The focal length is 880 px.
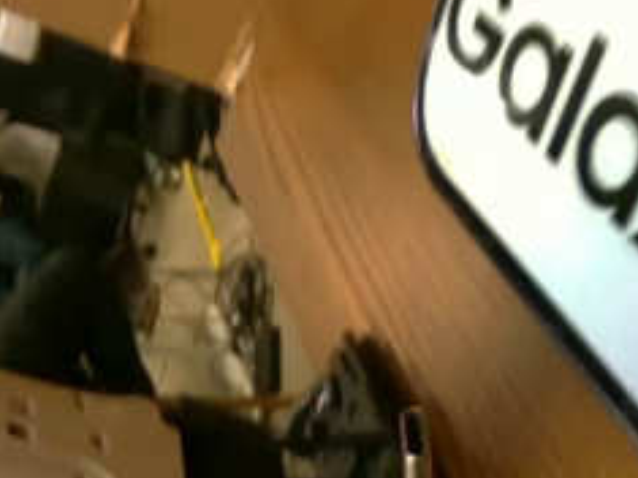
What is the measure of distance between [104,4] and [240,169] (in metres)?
0.186

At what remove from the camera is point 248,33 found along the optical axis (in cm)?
89.3

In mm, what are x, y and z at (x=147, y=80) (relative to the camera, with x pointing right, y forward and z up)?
(-653, 3681, 614)

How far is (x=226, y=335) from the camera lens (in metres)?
3.321

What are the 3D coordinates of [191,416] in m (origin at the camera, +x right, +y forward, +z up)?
(-0.052, 0.369, -0.074)

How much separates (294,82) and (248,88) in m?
0.109

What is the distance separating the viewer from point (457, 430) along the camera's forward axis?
459 millimetres

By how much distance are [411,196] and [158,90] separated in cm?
326.6

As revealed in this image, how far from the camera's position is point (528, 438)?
1.339 feet

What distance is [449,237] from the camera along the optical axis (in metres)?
0.511

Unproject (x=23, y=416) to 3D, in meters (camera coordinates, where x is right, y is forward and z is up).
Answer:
(-0.099, 0.311, -0.061)

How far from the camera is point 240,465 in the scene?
36.4 cm

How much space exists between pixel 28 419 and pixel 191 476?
0.219 ft

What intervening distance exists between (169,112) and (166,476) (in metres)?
3.494

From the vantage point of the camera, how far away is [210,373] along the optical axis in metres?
3.373

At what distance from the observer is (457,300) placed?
488mm

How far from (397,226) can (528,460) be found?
0.203 meters

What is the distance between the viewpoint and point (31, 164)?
4.431 m
